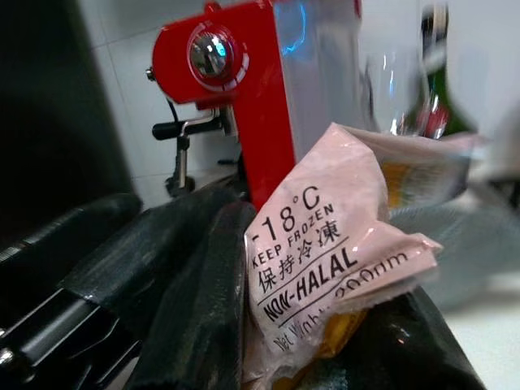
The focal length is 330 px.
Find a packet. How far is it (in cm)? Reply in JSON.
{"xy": [327, 259], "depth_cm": 5.8}
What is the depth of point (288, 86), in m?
0.346
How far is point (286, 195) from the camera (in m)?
0.068
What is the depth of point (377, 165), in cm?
6.2
